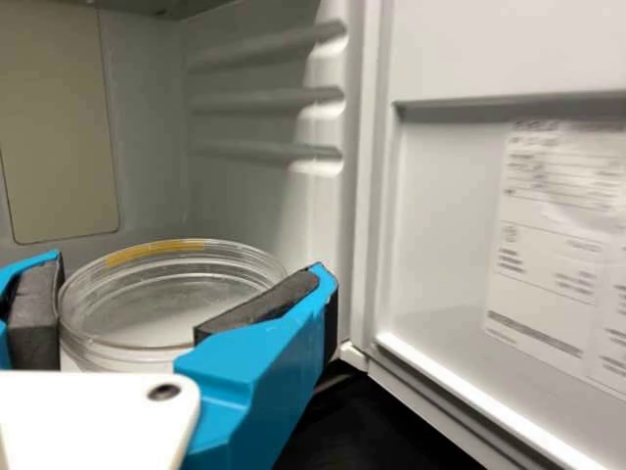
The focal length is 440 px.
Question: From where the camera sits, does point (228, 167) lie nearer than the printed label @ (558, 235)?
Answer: no

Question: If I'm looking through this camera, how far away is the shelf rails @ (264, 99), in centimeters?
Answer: about 42.1 cm

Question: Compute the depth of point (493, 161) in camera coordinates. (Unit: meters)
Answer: about 0.242 m

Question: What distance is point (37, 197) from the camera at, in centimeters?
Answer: about 45.2 cm

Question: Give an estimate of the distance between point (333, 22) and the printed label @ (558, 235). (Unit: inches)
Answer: about 8.7 in

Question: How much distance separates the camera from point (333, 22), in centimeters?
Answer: about 33.1 cm

